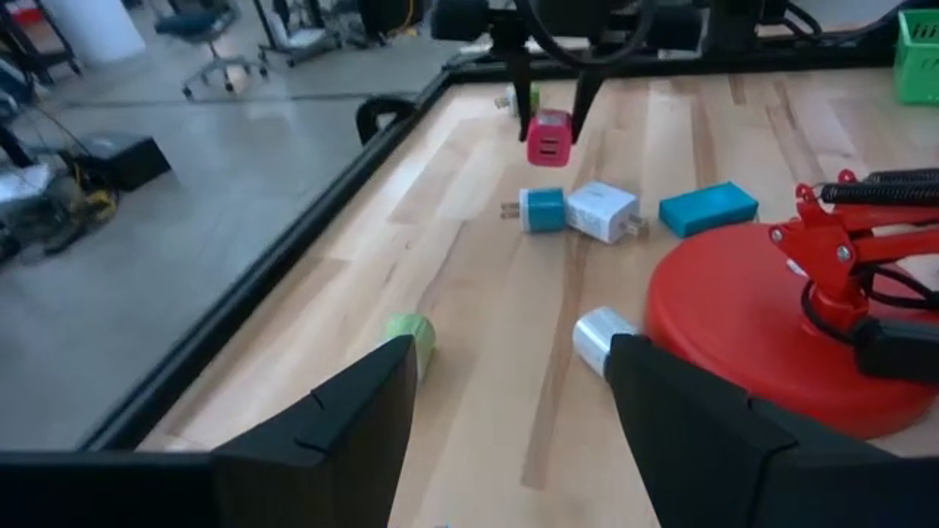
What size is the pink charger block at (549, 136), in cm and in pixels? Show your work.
Physical span ≈ 4.2 cm
Edge pixels: (549, 110), (549, 166)
Span in the image = 166 − 110 = 56 px
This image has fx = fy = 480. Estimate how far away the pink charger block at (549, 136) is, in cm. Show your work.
Distance = focal length × physical span ÷ span in the image = 480 × 4.2 ÷ 56 = 36.0 cm
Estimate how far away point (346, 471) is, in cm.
6.3
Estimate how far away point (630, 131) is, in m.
0.498
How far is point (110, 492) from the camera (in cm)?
3.5
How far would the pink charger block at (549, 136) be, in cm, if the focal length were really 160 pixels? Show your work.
Distance = focal length × physical span ÷ span in the image = 160 × 4.2 ÷ 56 = 12.0 cm
